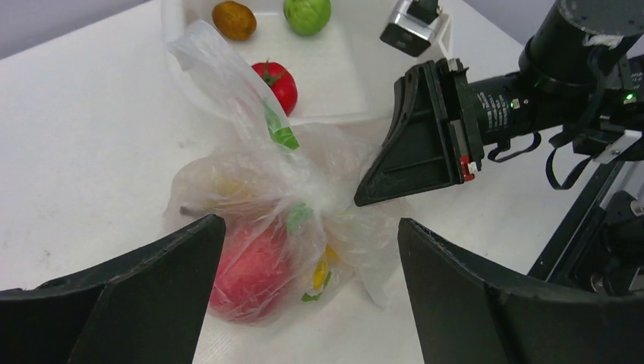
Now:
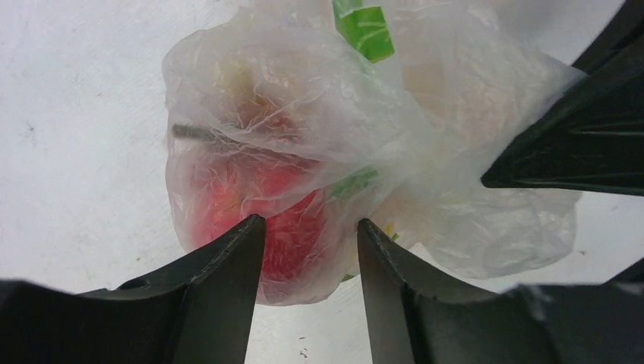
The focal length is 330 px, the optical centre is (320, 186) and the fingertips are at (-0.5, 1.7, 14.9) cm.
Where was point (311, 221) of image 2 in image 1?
[277, 240]
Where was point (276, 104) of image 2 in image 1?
[246, 180]
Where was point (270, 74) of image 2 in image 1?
[244, 164]
